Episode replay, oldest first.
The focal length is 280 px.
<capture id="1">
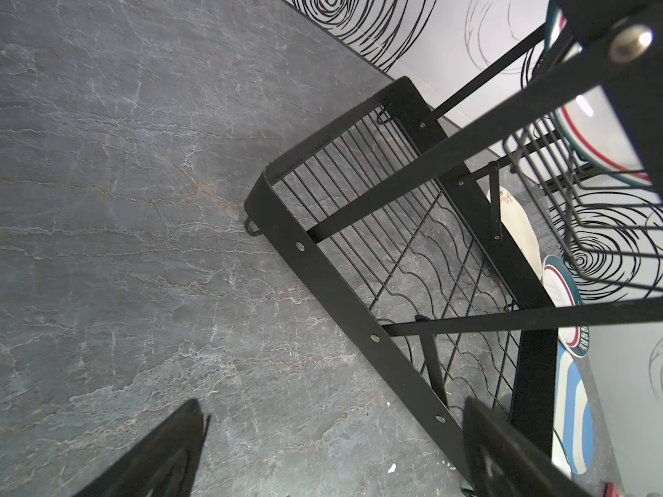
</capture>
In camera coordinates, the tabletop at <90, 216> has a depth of 194 millimeters.
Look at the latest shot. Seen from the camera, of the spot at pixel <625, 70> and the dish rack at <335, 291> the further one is the dish rack at <335, 291>.
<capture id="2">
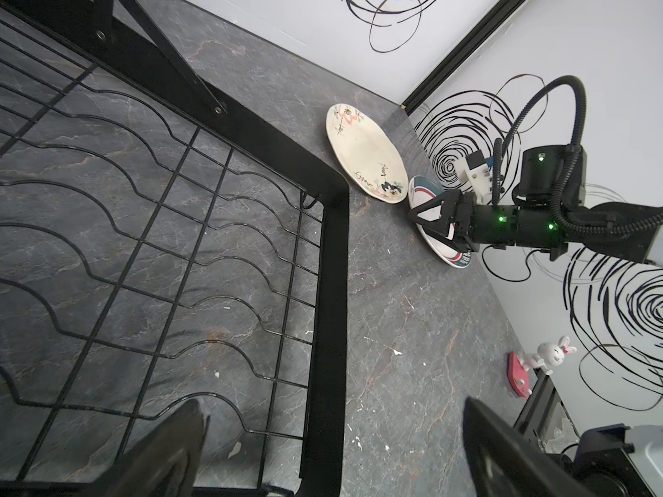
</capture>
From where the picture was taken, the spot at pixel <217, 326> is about 239 millimeters away.
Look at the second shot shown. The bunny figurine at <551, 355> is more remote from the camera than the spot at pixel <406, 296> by 70 millimeters.
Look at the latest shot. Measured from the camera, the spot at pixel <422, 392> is 363 millimeters away.
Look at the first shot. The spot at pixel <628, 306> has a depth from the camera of 108 millimeters.
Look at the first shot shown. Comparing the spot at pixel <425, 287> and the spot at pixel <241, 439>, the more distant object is the spot at pixel <425, 287>.
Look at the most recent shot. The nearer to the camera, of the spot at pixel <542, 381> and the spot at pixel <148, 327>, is the spot at pixel <148, 327>.
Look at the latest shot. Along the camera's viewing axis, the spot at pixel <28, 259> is 184 millimeters out.
